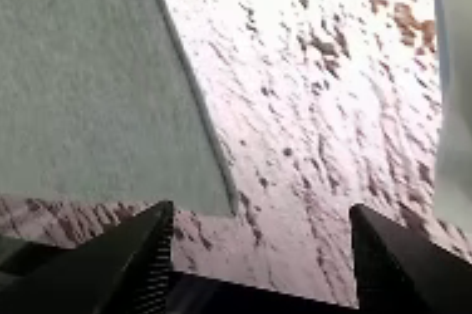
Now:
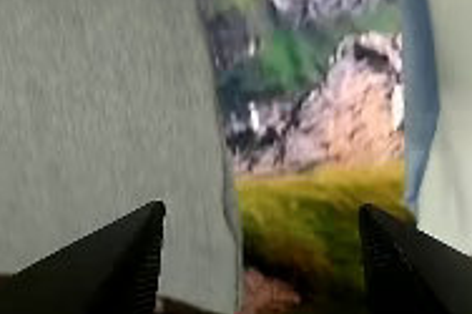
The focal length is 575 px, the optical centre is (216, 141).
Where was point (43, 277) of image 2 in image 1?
on the gripper
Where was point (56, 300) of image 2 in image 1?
on the gripper
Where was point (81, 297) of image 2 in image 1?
on the gripper
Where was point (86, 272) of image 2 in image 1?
on the gripper
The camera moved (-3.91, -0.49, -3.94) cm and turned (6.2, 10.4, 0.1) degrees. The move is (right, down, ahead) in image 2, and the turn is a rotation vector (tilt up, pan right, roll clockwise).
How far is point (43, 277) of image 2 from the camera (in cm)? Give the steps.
Match in image 1: it moves with the camera, so can't triangulate
Estimated depth ≈ 12.0 cm
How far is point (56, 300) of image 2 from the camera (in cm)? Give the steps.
Match in image 1: it moves with the camera, so can't triangulate
Estimated depth ≈ 11.2 cm
